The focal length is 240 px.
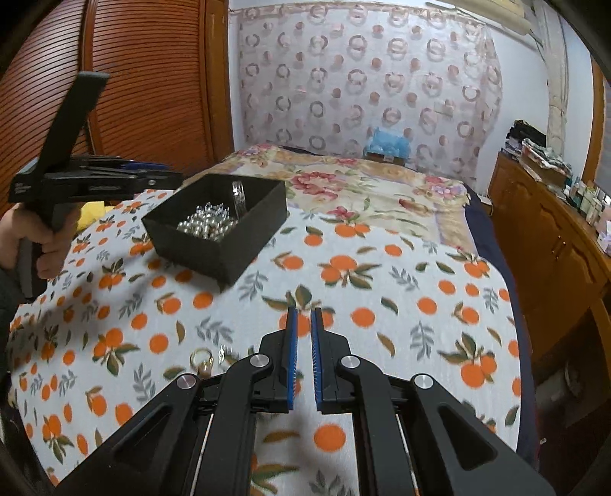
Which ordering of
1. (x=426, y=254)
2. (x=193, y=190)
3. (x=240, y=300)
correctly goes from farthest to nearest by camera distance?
(x=193, y=190)
(x=426, y=254)
(x=240, y=300)

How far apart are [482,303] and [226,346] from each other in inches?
10.10

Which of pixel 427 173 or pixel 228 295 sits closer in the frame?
pixel 228 295

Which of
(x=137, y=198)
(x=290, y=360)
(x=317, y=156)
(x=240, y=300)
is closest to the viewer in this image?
(x=290, y=360)

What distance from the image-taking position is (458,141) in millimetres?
1433

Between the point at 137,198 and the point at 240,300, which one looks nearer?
the point at 240,300

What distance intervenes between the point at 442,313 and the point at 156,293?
0.292 metres

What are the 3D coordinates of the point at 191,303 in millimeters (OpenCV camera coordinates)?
(-109, 45, 206)

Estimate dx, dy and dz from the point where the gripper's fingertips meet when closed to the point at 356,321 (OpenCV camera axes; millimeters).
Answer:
(43, 19, 63)

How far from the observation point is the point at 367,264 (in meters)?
0.244

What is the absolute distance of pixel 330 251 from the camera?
26.1 centimetres

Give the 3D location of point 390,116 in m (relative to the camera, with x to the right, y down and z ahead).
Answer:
(0.710, -1.166, 1.595)

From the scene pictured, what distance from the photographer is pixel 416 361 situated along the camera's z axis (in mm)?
161

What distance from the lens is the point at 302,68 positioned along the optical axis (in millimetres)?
1531

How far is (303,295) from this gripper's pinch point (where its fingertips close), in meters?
0.087

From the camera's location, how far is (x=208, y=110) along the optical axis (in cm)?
109.4

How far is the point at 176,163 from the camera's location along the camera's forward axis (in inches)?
40.94

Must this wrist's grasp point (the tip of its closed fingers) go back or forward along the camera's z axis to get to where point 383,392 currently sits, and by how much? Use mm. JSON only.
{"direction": "back", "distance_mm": 67}

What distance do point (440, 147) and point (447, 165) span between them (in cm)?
16.4

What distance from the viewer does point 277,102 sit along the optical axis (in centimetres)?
180.2

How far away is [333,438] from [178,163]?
131.0cm

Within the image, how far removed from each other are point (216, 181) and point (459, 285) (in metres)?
0.336

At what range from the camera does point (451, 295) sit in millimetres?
208

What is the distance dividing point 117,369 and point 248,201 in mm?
254

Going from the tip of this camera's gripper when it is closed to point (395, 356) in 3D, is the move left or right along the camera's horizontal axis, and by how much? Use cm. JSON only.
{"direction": "right", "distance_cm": 7.1}

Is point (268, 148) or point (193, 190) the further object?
point (268, 148)

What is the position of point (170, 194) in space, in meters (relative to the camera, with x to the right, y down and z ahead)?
(-0.255, -0.121, 0.387)
